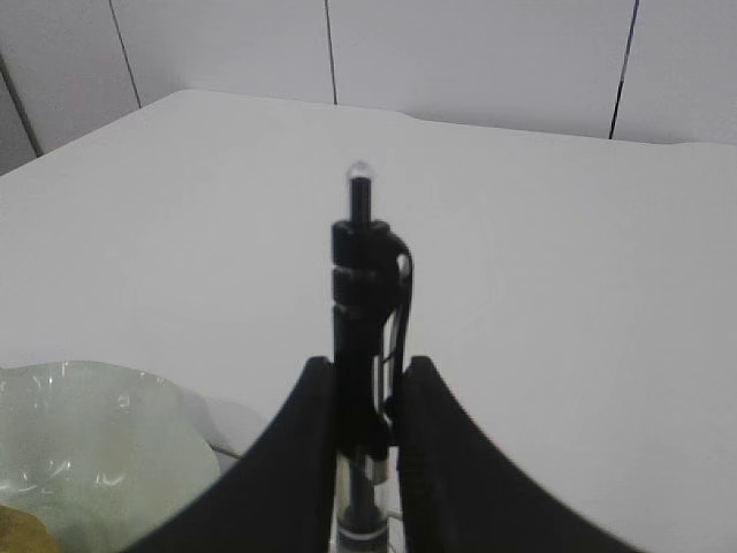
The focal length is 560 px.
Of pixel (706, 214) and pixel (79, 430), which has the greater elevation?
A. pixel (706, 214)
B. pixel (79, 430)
B
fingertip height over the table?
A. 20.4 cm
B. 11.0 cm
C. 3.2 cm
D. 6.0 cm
A
